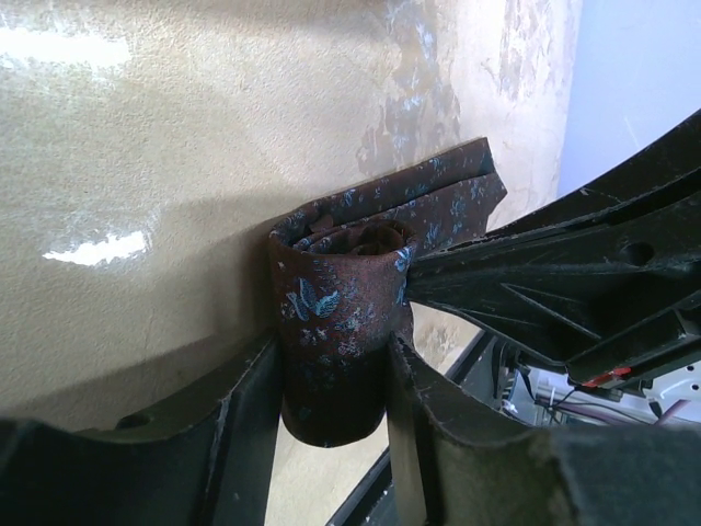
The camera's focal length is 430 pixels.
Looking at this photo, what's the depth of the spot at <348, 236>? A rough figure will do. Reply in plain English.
The camera is separated from the spot at <348, 236> by 6 in.
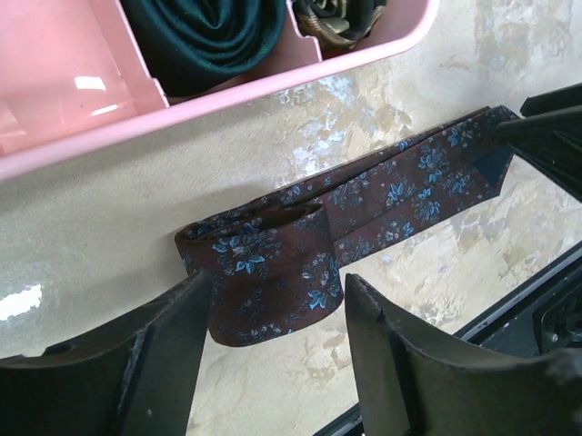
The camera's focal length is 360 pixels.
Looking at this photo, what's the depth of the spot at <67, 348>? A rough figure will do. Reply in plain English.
The camera is separated from the spot at <67, 348> by 3 in.
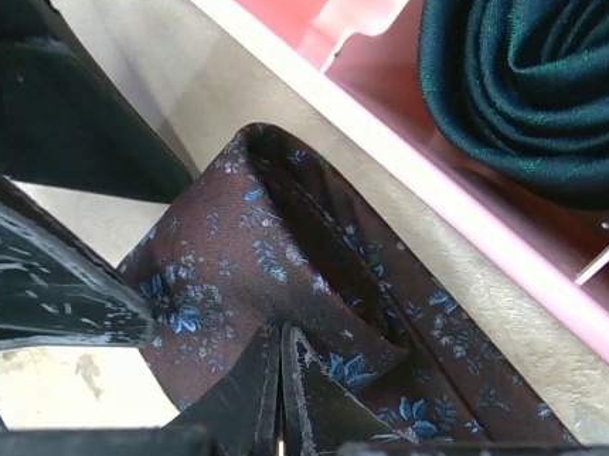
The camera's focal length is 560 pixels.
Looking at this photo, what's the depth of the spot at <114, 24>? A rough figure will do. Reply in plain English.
The camera is separated from the spot at <114, 24> by 10 in.
